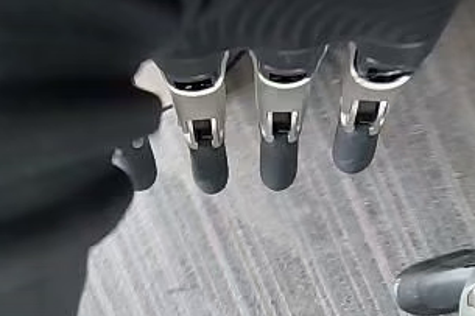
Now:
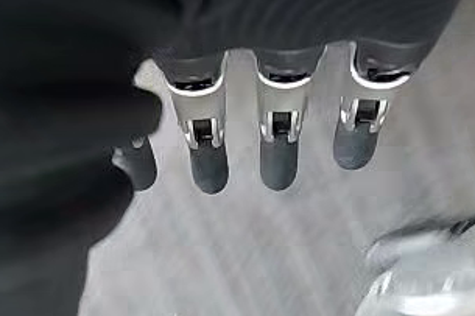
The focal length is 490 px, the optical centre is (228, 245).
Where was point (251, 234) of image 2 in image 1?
[276, 279]
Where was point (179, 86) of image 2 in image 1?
on the gripper
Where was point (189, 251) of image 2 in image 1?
[220, 294]
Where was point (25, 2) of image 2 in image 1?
on the gripper
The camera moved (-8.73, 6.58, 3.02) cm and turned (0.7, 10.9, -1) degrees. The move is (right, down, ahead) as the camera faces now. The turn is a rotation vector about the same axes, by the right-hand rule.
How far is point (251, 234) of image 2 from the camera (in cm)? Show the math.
Match in image 1: (276, 279)
Lens distortion: small
Without the rotation = (276, 279) rotated by (-0.7, -10.9, 1) degrees = (182, 285)
Parallax in x = 182 - 251 = -69 px
Pixels from centre = 182 - 228 = -46 px
Depth = (focal length * move right - pixels from centre * move ahead) / parallax = (490 * (-8.73) - (-46) * 3.02) / (-69) = (-4277.7 - (-138.92)) / (-69) = -4138.78 / (-69) = 60.0 cm
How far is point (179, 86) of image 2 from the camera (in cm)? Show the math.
Match in image 1: it moves with the camera, so can't triangulate
Depth ≈ 13.6 cm
